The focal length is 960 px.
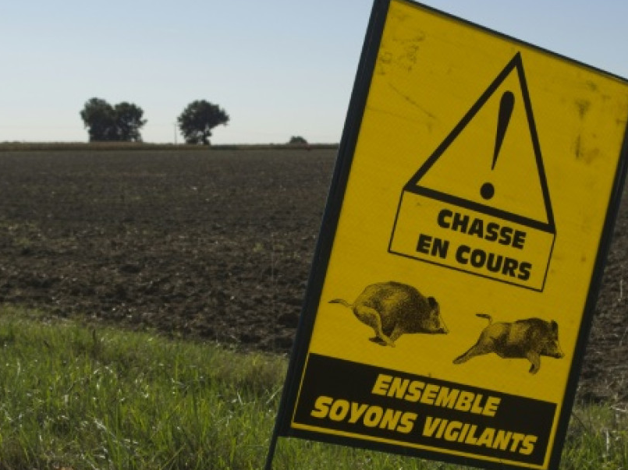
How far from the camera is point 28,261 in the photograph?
1450cm

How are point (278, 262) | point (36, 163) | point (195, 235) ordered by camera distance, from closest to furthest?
point (278, 262) → point (195, 235) → point (36, 163)

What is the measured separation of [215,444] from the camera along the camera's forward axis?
411 centimetres

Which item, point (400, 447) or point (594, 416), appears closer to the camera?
point (400, 447)

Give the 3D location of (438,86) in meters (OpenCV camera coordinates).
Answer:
(0.42, -0.50, 3.26)

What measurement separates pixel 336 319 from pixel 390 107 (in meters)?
0.74

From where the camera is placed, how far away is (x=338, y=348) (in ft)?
10.6

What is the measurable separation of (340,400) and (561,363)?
0.92 meters

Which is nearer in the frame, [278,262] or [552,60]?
[552,60]

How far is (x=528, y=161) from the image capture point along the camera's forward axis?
343cm

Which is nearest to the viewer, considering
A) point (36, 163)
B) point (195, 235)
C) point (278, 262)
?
point (278, 262)

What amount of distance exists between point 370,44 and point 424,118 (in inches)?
12.5

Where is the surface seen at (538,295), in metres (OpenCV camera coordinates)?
(0.84, 0.23, 3.53)

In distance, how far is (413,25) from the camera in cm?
319

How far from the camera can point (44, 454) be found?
412 centimetres

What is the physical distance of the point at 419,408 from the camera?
11.1 feet

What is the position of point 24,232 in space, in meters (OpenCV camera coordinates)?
(-5.56, -0.04, 18.77)

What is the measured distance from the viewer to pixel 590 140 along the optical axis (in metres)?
3.57

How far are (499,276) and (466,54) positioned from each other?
0.80m

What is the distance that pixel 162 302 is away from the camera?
36.5 ft

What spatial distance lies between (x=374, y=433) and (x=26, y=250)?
1332 centimetres

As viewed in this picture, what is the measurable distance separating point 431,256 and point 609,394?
4.26 metres

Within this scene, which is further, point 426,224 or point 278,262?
point 278,262
